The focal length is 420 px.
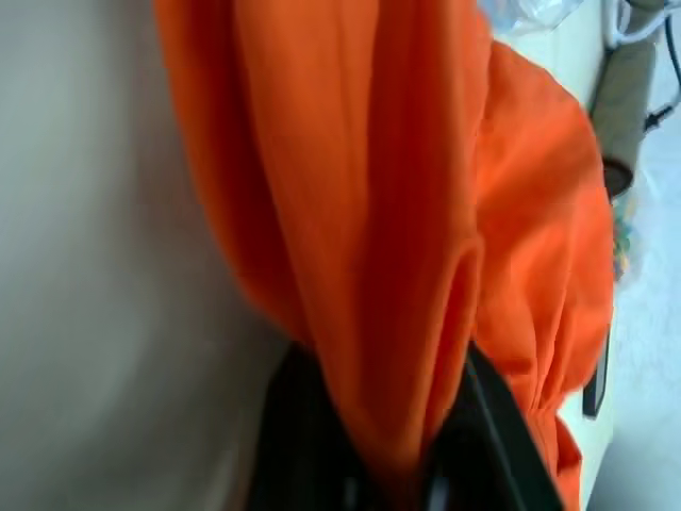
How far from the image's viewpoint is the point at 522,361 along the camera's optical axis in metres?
0.11

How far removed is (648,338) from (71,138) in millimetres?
760

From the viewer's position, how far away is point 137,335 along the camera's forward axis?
2.53 inches

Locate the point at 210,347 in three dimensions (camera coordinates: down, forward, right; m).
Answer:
(0.016, 0.072, -0.022)

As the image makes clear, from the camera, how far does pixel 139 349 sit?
0.212 feet

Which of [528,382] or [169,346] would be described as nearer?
[169,346]

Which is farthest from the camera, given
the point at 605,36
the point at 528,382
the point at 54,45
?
the point at 605,36

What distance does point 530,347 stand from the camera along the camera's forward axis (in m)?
0.11

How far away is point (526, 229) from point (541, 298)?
0.069 ft

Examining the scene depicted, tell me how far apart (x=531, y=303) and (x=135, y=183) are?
10.0 cm

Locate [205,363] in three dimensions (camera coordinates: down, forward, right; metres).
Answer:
(0.019, 0.072, -0.022)

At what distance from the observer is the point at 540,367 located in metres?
0.12

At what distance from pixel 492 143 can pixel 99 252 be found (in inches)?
3.62

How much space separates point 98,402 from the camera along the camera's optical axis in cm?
6.1

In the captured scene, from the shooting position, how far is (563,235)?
11.5cm

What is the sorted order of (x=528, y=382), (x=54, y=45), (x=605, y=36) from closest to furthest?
(x=54, y=45) < (x=528, y=382) < (x=605, y=36)

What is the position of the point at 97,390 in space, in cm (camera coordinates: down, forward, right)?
(2.0, 6.1, -3.5)

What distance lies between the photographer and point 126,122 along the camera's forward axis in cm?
6.1

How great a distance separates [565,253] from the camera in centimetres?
11.5

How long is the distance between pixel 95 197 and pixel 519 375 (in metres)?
0.10

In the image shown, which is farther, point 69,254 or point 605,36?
point 605,36

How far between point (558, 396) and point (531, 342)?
0.04m
